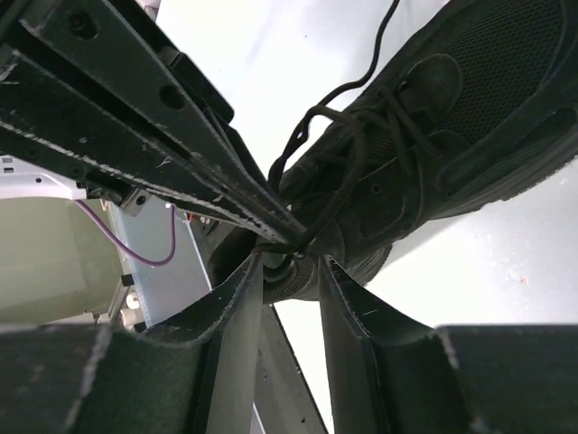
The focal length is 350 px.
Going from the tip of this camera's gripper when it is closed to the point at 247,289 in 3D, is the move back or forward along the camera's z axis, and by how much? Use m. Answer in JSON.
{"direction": "back", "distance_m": 0.047}

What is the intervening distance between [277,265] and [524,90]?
0.493ft

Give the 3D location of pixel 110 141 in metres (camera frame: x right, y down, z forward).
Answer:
(-0.064, -0.027, 0.122)

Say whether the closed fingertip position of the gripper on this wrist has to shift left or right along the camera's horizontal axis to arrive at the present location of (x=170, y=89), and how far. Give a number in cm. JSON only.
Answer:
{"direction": "left", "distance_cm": 4.3}

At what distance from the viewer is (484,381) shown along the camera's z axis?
31 mm

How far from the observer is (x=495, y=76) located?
14.1 centimetres

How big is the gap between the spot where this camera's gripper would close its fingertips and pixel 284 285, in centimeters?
8.5

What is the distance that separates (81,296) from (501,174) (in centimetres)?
239.3

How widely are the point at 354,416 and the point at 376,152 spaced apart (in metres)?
0.125

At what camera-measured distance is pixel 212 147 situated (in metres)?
0.135

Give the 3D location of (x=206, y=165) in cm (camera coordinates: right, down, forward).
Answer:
(-3.3, -2.1, 13.6)

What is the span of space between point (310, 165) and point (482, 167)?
0.274 feet

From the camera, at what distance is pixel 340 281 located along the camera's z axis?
4.21 inches

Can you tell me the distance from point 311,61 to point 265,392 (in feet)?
1.243

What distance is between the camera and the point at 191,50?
489mm

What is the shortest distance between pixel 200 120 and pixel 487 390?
4.91 inches

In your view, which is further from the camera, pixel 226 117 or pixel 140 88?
pixel 226 117

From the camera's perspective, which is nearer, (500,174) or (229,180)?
(229,180)

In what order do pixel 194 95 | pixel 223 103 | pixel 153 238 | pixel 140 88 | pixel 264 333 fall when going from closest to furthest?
pixel 140 88
pixel 194 95
pixel 223 103
pixel 264 333
pixel 153 238

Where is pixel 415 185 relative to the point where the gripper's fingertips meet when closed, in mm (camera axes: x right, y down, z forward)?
(59, -33, 15)

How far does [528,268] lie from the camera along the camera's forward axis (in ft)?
0.654

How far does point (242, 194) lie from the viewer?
14.2 cm

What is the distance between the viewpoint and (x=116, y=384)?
33 millimetres

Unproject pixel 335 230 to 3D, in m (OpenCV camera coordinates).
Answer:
(0.021, 0.005, 0.180)

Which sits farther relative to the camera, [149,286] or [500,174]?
[149,286]

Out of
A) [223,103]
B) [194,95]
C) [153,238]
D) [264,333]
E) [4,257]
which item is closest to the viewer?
[194,95]

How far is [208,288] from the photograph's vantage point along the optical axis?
52.7 centimetres
